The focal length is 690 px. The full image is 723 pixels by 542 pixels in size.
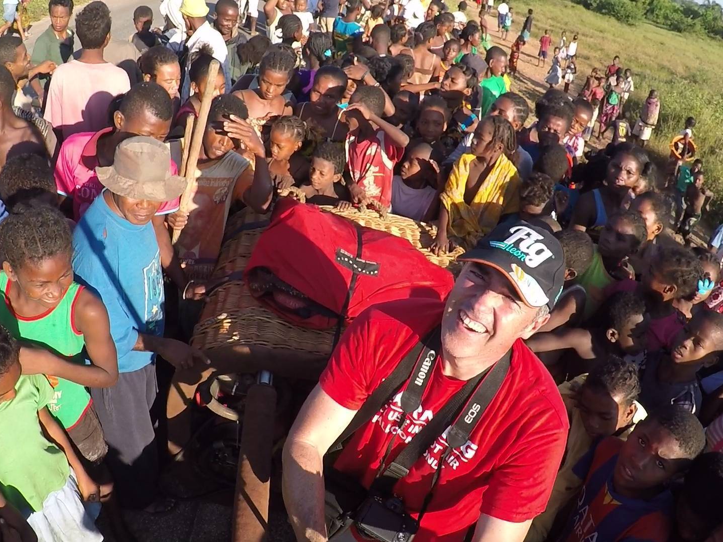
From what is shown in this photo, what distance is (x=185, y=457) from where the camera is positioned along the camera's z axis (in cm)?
352

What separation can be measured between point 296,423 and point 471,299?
0.69m

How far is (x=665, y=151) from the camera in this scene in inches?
595

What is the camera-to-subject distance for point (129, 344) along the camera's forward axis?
306cm

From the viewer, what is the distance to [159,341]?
309 centimetres

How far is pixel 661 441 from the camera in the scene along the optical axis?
9.01 feet

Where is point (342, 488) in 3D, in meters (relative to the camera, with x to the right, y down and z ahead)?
(-0.07, 0.79, 2.52)

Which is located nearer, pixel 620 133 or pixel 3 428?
pixel 3 428

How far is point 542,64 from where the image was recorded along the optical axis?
22.3 metres

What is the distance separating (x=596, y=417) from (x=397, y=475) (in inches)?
49.6

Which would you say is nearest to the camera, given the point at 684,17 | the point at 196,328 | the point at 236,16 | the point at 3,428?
the point at 3,428

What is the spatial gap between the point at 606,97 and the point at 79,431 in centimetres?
1374

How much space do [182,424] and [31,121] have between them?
2602 millimetres

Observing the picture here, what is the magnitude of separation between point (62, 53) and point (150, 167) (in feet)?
14.7

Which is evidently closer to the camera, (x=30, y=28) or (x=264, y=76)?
(x=264, y=76)

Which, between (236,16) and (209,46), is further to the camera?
(236,16)

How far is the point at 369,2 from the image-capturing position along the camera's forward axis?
1366cm

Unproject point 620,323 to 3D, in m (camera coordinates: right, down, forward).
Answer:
(1.36, 0.28, 3.70)

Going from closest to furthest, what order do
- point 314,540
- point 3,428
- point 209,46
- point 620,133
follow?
point 314,540 < point 3,428 < point 209,46 < point 620,133

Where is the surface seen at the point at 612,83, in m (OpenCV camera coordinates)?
(5.14, -3.86, 14.44)

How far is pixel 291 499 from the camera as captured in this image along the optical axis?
2.13 meters

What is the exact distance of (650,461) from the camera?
2738mm

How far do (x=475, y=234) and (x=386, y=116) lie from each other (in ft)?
6.74
